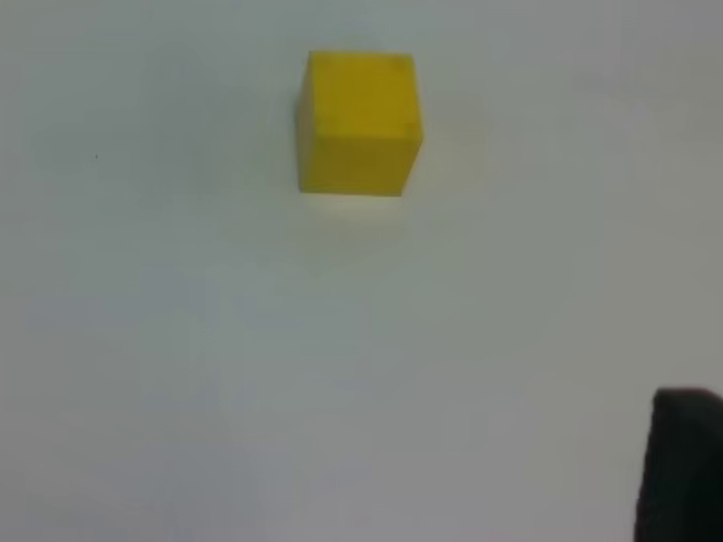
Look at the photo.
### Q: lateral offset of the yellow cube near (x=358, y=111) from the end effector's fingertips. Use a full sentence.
Seen from the wrist camera, the yellow cube near (x=358, y=111) is offset from the fingertips by 0.031 m to the right.

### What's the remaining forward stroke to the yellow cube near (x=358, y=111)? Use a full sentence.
Moving straight along its axis, the tool tip reaches the level of the yellow cube near (x=358, y=111) after 0.263 m.

